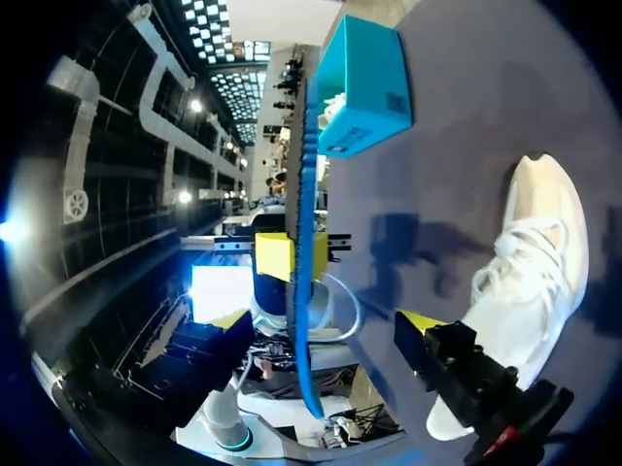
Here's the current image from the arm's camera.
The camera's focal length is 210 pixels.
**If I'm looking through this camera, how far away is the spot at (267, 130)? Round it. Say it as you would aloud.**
twenty-two feet

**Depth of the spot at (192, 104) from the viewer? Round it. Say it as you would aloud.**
sixteen feet

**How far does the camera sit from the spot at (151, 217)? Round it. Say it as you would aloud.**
fourteen feet

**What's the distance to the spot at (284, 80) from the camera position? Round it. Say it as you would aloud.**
nineteen feet

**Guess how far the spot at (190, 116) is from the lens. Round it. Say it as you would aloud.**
seventeen feet

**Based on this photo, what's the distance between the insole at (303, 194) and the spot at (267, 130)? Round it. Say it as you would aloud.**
twenty-six feet

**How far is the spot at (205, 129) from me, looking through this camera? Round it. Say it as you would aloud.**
twenty-one feet

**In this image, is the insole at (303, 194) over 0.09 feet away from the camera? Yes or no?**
yes

